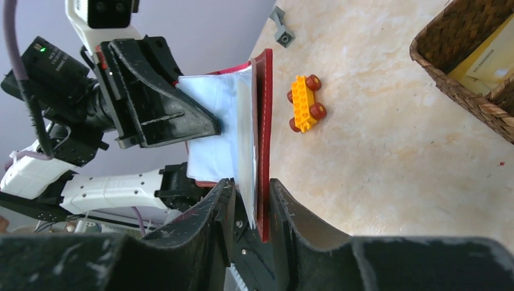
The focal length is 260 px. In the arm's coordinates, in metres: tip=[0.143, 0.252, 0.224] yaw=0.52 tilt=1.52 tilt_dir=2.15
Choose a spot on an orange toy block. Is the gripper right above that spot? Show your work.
Orange toy block: pixel (305, 103)
Where the gripper would land: (251, 183)
Error right in the image: about -0.087 m (as if seen from straight overhead; perspective puts the point's pixel right of the landing spot)
Error up in the image: about 0.245 m
Image right, in the arm's axes = (cos(yaw), sin(yaw)) = (cos(0.52), sin(0.52)) = (0.868, 0.497)
Image up, in the arm's axes = (-sin(yaw), cos(yaw)) = (-0.497, 0.868)
Move = error right * image right + error up * image up = -0.087 * (0.868, 0.497) + 0.245 * (-0.497, 0.868) = (-0.197, 0.169) m
New position = tip + move = (0.143, 0.252) + (-0.197, 0.169) = (-0.054, 0.421) m
Length of the move = sqrt((-0.197)^2 + 0.169^2) = 0.260 m
Lined up (within 0.02 m)? 0.260 >= 0.02, so no
